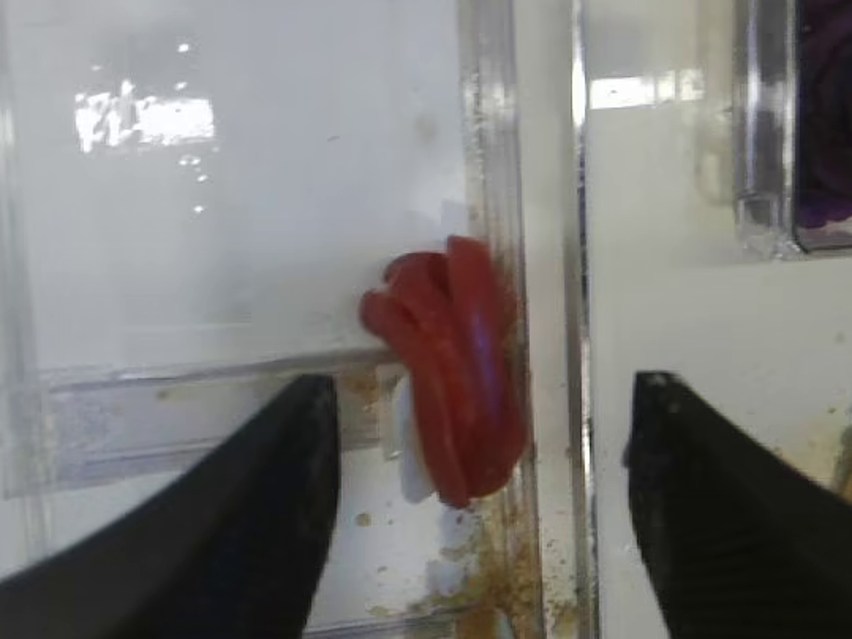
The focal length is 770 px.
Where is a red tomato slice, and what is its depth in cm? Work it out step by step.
Location: (386, 318)
Edges: (378, 293), (468, 497)
Size in the image = sqrt((468 - 378)^2 + (497 - 293)^2) = 223 px
True size ≈ 7.0 cm
Distance from the camera = focal length * true size / size in the image = 770 * 7.0 / 223 = 24.2 cm
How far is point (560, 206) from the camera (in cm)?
28.7
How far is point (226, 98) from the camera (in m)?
0.27
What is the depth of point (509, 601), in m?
0.30
